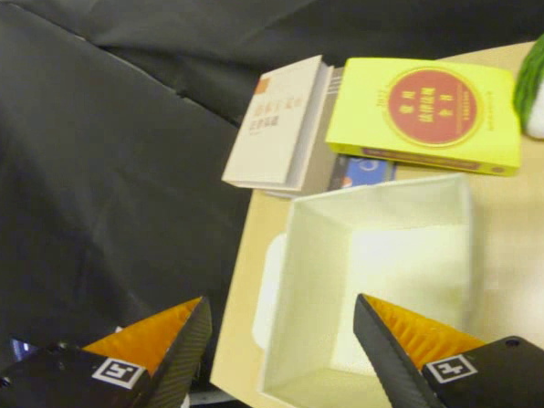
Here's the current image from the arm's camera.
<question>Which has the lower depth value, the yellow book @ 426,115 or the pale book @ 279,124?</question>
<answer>the yellow book</answer>
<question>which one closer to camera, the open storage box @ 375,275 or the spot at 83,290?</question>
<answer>the open storage box @ 375,275</answer>
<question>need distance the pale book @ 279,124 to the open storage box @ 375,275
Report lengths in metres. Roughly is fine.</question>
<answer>approximately 0.31 m</answer>
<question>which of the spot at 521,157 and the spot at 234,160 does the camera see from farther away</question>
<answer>the spot at 234,160</answer>
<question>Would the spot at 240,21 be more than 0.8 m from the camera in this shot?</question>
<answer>no</answer>
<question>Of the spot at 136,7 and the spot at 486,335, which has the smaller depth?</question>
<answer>the spot at 486,335</answer>
